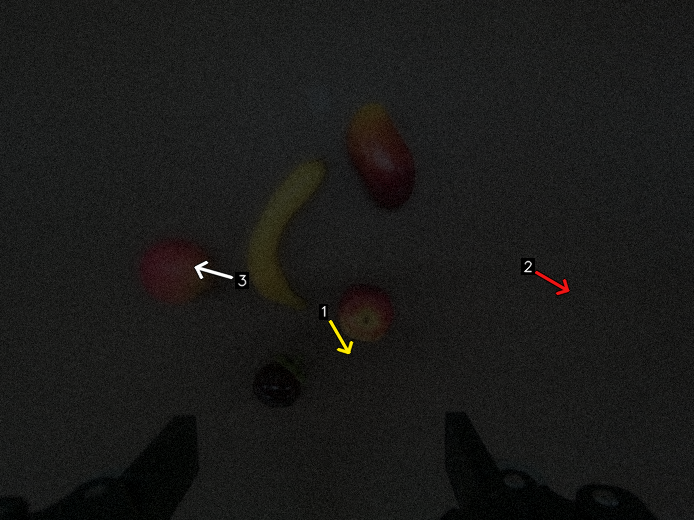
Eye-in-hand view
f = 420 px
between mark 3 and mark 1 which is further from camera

mark 1

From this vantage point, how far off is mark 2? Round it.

55 centimeters

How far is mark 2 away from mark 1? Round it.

30 centimeters

